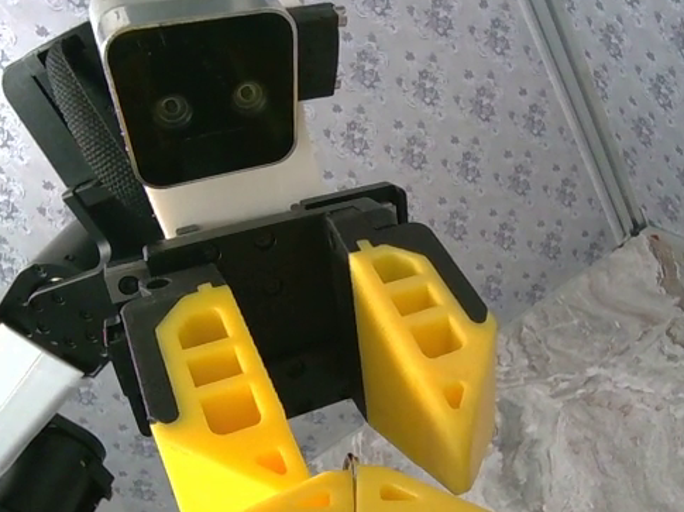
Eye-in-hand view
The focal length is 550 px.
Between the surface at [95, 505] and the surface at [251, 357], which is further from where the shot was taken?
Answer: the surface at [95, 505]
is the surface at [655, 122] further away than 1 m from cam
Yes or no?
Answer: no
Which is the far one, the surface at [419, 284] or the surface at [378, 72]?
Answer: the surface at [378, 72]
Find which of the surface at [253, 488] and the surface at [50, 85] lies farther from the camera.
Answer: the surface at [50, 85]
